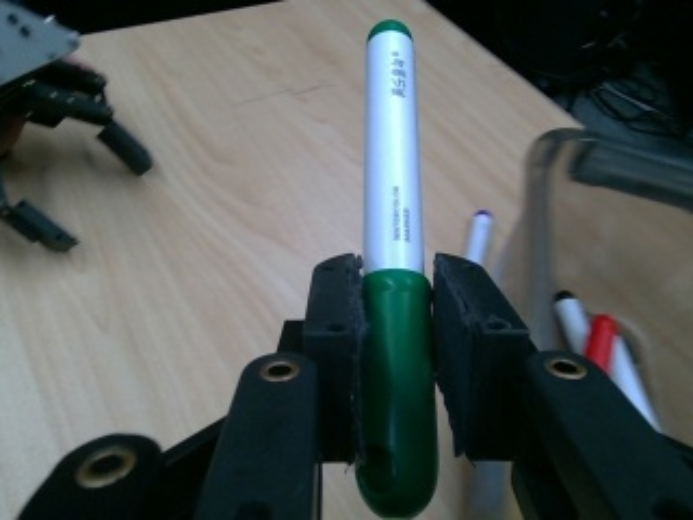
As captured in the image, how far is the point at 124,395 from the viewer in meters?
0.266

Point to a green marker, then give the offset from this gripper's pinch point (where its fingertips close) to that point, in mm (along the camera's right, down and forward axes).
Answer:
[390,163], offset (1, -34, 21)

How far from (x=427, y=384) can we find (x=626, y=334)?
12.14 inches

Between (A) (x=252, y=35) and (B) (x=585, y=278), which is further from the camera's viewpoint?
(A) (x=252, y=35)

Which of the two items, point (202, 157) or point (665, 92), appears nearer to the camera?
point (202, 157)

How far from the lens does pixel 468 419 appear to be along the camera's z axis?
78mm

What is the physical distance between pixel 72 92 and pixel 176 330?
17.9 cm

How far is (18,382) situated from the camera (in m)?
0.263

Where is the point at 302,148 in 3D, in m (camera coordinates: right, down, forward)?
(-0.038, -0.096, 0.405)

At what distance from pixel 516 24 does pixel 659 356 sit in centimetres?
149.3

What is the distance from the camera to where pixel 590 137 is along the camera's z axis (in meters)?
0.251

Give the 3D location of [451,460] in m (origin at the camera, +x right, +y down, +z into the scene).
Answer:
(0.060, 0.114, 0.267)

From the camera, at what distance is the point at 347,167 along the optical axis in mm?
398

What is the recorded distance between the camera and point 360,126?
0.432 meters

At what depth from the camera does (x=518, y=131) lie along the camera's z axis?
1.516 feet

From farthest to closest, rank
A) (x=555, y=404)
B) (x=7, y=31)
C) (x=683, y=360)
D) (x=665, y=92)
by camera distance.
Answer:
(x=665, y=92), (x=683, y=360), (x=7, y=31), (x=555, y=404)

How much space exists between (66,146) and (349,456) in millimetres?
385

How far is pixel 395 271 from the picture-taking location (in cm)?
10.6
